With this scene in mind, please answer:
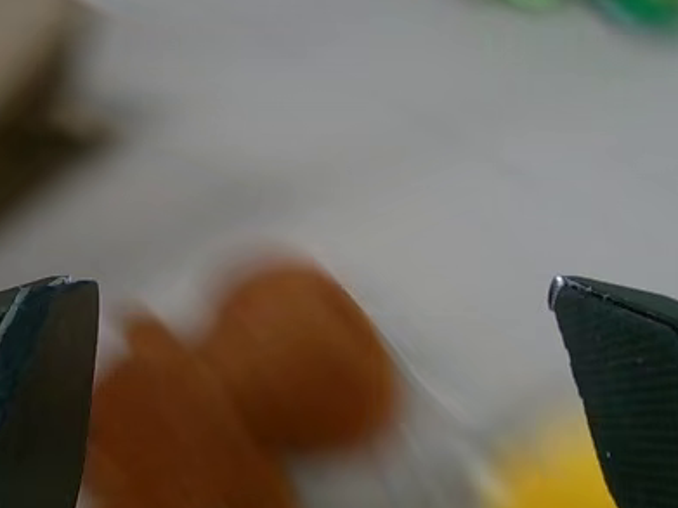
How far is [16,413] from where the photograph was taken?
62 mm

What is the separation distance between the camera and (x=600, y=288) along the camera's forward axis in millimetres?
96

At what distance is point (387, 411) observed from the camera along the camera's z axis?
0.591 ft

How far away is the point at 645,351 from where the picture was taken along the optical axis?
3.28 inches

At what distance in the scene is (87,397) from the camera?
0.09 m

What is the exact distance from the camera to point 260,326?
0.17m

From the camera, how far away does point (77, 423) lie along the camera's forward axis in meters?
0.09

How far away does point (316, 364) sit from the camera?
17.1 centimetres
